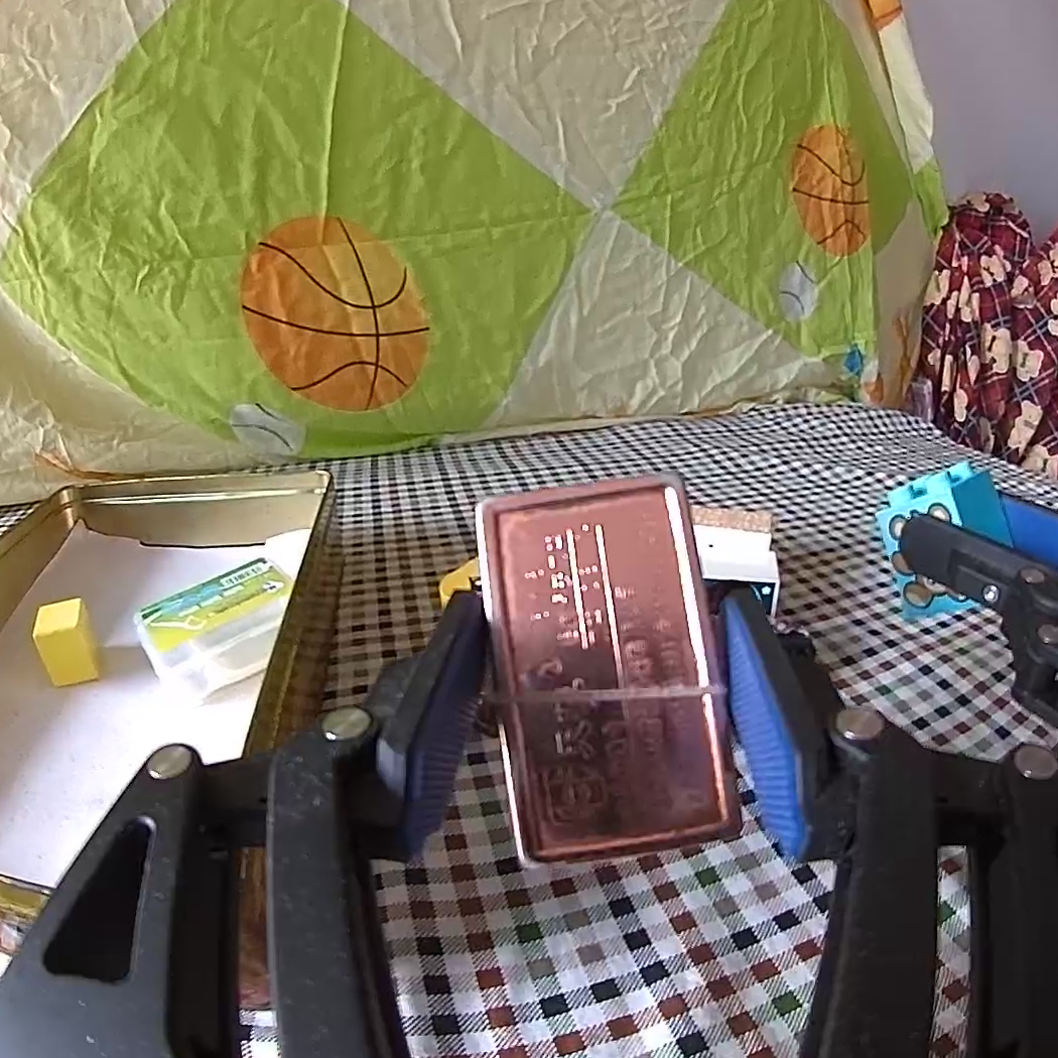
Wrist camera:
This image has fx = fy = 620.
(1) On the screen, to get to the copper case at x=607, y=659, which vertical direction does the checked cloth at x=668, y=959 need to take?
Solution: up
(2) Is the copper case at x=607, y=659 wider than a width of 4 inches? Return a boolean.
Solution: false
